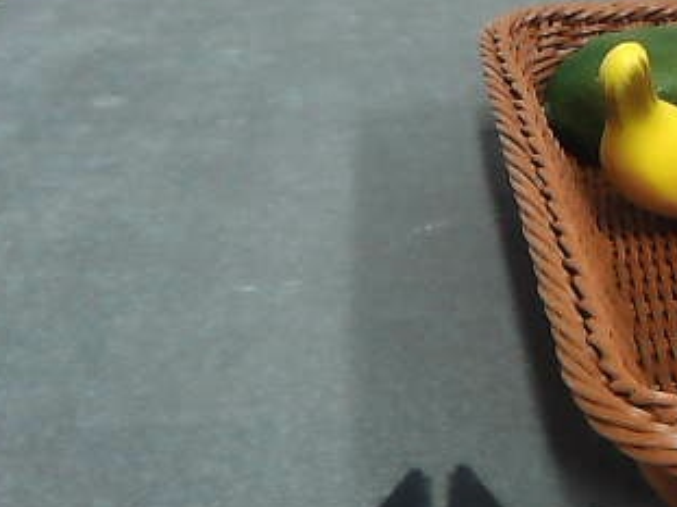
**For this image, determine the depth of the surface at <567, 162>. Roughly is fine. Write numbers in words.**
Thirty-nine centimetres.

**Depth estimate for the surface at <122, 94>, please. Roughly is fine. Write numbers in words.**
Fifty-five centimetres.

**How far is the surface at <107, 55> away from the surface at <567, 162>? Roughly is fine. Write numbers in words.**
Thirty-two centimetres.

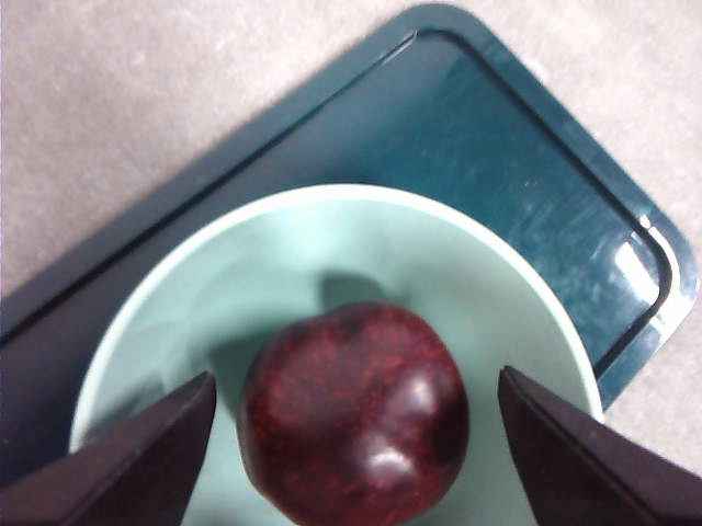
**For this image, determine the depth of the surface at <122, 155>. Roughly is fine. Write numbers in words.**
Eighteen centimetres.

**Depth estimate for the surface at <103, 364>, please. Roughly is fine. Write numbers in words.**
Eleven centimetres.

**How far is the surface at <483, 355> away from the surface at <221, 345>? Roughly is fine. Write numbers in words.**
Eight centimetres.

